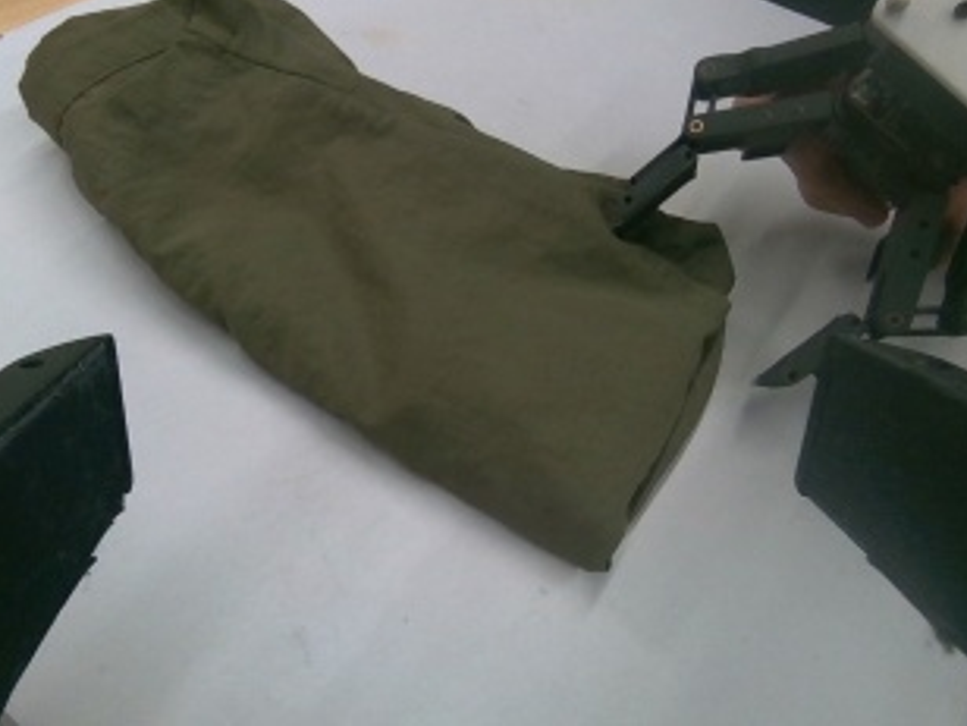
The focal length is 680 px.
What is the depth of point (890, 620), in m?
0.230
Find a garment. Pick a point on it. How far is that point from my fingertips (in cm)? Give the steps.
Where the fingertips would meet: at (450, 361), depth ≈ 11.2 cm
Garment: at (406, 262), depth ≈ 25.5 cm
Forward = object depth - fingertip depth = 25.5 - 11.2 = 14.3 cm
Right of the fingertips ≈ -0.3 cm
Down from the fingertips ≈ -3.4 cm
Straight-line distance = sqrt(forward^2 + right^2 + down^2) = sqrt(14.3^2 + (-0.3)^2 + (-3.4)^2) = 14.7 cm
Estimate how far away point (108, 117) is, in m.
0.263
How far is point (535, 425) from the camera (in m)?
0.222
